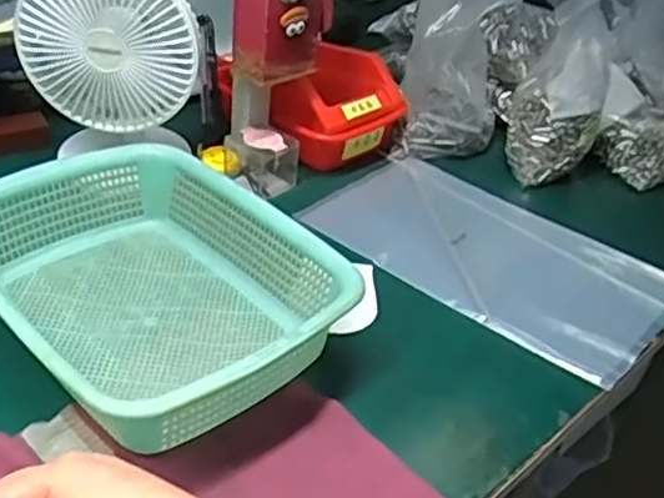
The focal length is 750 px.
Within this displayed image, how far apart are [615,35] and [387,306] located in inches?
23.57

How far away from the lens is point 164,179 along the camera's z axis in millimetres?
682

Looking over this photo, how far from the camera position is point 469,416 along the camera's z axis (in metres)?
0.544

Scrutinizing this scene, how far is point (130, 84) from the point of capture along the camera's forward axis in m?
0.704

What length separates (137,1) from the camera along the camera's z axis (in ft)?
2.178

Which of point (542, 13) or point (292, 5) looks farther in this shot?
point (542, 13)

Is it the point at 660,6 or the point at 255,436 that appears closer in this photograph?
the point at 255,436

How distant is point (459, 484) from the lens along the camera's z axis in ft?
1.661

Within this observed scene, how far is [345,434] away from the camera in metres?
0.524

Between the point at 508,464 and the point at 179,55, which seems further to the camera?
the point at 179,55

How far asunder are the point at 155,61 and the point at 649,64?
65.5cm

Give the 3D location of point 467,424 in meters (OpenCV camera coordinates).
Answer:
(0.097, 0.126, 0.536)

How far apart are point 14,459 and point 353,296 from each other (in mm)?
246

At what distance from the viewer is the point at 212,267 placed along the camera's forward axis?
2.143 ft

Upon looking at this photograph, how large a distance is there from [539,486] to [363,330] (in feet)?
1.421

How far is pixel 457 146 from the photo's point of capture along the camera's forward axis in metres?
0.876

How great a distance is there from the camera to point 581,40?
80.4cm

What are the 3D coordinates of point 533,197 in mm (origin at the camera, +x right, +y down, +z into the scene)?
(221, -56, 826)

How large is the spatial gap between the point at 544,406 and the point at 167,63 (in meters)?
0.449

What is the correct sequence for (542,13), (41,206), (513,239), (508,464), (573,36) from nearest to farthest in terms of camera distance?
(508,464) < (41,206) < (513,239) < (573,36) < (542,13)

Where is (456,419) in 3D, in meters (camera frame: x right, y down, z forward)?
(0.090, 0.123, 0.541)

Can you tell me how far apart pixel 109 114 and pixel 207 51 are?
4.95 inches

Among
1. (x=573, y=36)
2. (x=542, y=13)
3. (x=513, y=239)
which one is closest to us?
(x=513, y=239)
